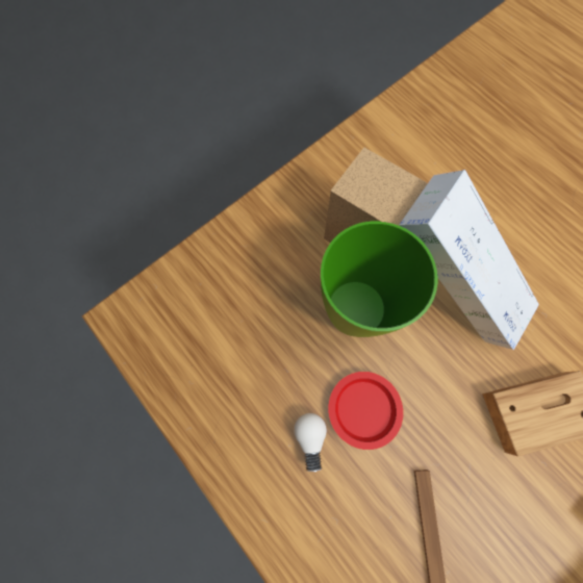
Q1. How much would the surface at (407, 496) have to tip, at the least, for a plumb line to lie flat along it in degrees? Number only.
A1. 90

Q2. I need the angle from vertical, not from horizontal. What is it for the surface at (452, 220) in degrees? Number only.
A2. 51

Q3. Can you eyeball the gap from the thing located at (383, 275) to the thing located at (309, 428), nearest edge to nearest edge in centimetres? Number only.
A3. 6.2

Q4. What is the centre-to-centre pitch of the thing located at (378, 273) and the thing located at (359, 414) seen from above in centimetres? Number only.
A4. 7.7

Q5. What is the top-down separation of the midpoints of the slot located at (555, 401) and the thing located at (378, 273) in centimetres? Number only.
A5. 15.3

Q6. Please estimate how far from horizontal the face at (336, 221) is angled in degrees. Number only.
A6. 90

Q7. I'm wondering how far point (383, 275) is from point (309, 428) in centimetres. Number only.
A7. 12.2

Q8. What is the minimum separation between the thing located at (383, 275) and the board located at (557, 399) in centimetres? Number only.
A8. 8.8

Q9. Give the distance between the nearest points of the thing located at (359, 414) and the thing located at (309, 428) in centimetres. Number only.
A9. 0.5

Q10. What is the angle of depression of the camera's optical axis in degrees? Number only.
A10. 74

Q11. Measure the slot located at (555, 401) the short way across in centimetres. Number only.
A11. 0.7

